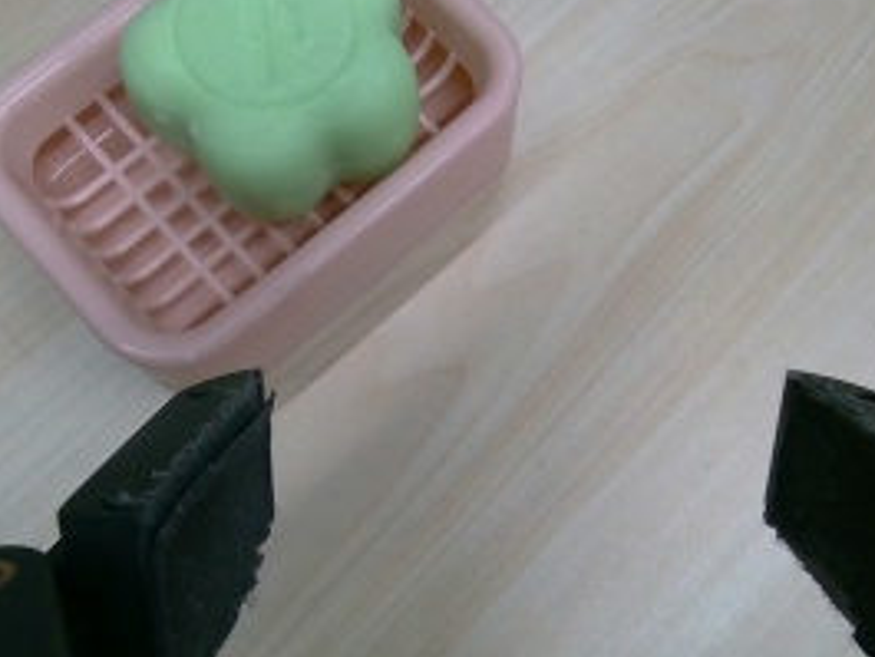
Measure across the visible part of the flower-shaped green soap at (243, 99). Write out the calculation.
True span ≈ 6.1 cm
Opposite edges: (133, 99), (420, 99)
Span in the image = 420 - 133 = 287 px
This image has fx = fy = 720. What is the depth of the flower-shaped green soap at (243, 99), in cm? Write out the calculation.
Depth = focal length × true span / span in the image = 720 × 6.1 / 287 = 15.3 cm
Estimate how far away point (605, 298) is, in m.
0.199
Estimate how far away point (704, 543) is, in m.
0.188
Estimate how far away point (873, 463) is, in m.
0.078
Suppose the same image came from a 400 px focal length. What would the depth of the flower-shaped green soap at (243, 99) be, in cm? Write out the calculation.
Depth = focal length × true span / span in the image = 400 × 6.1 / 287 = 8.5 cm
